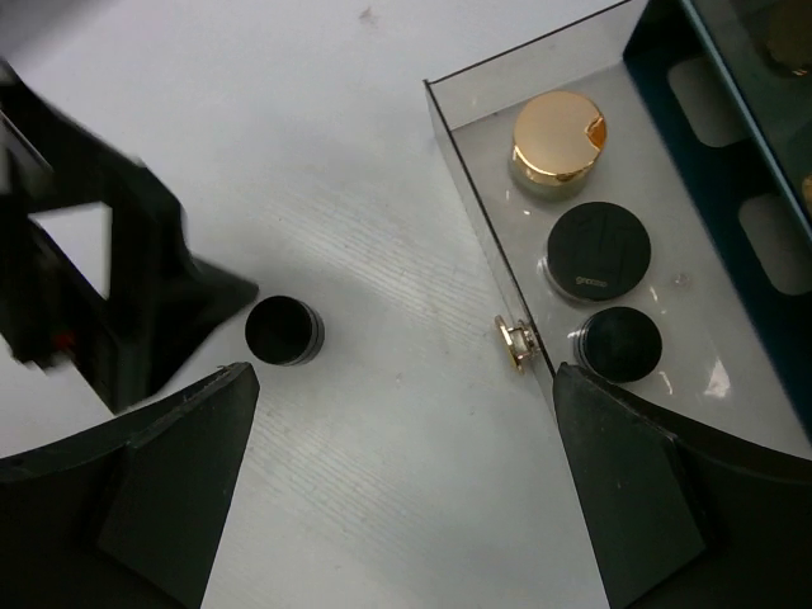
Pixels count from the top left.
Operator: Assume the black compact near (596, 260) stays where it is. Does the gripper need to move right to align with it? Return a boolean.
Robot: true
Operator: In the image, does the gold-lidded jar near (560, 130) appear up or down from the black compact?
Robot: up
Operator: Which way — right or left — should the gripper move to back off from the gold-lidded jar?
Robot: left
